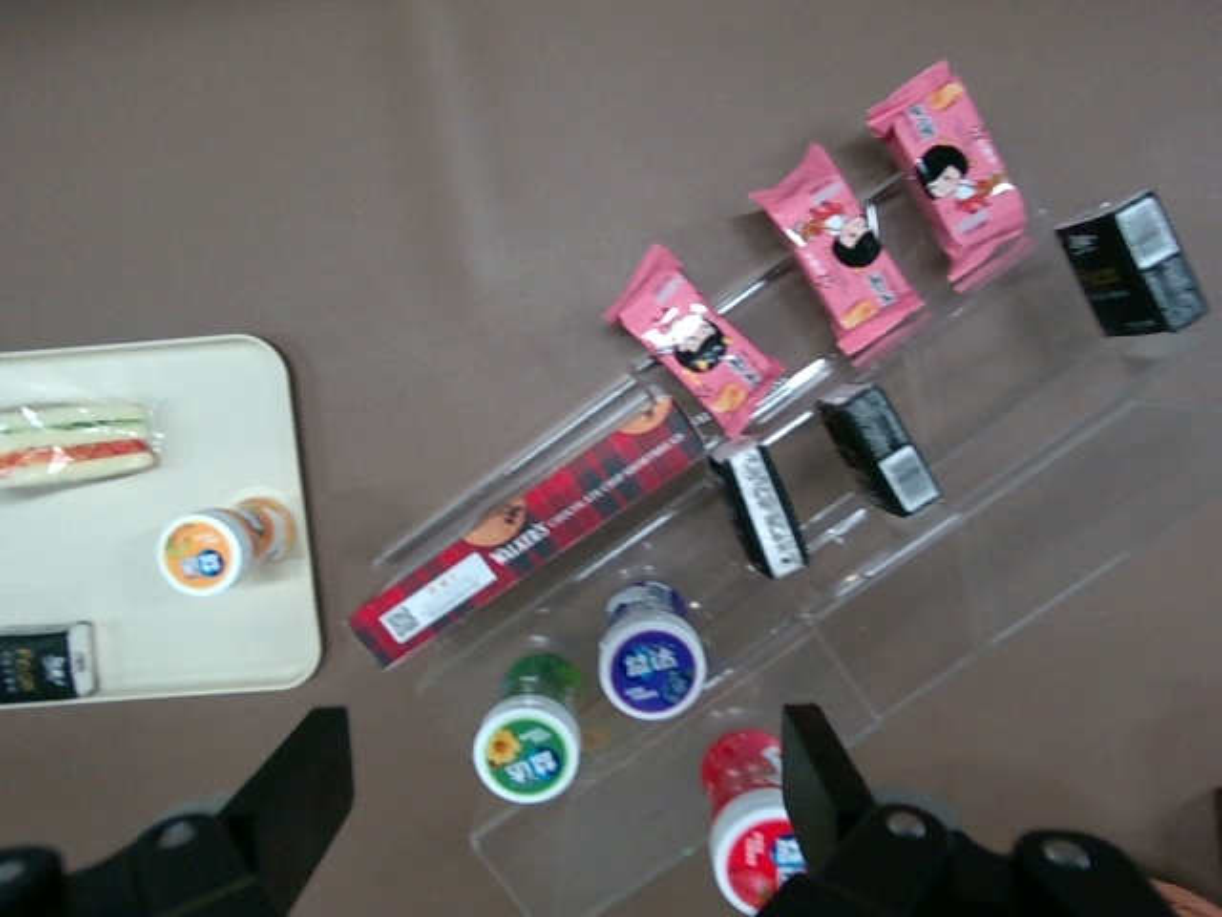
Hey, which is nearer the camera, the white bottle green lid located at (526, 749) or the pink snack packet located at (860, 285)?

For the white bottle green lid located at (526, 749) versus the pink snack packet located at (860, 285), closer to the camera is the white bottle green lid.

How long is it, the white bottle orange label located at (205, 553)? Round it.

The estimate for the length of the white bottle orange label located at (205, 553) is 3 inches.

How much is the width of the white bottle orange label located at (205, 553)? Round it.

In reality, the white bottle orange label located at (205, 553) is 2 inches wide.

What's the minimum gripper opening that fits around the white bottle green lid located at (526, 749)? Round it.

In reality, the white bottle green lid located at (526, 749) is 2 inches wide.

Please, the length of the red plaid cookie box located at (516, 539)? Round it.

The estimate for the length of the red plaid cookie box located at (516, 539) is 9 inches.

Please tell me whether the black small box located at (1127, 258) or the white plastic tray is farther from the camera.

Of the black small box located at (1127, 258) and the white plastic tray, the one farther from the camera is the white plastic tray.

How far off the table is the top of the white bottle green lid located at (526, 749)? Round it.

The top of the white bottle green lid located at (526, 749) is 7 inches above the table.

